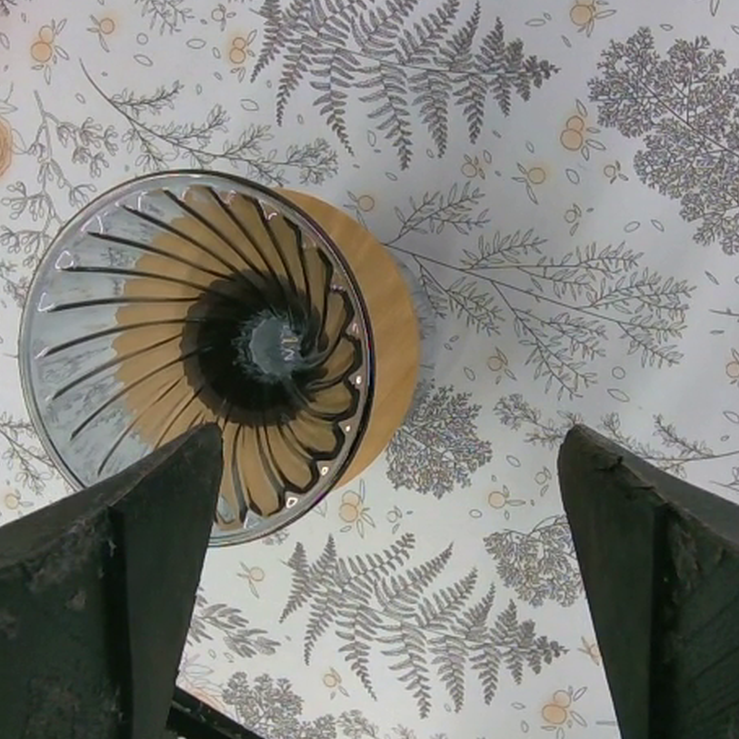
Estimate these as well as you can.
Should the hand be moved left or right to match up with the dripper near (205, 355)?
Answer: Left
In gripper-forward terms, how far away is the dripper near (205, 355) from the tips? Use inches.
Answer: 3.0 inches
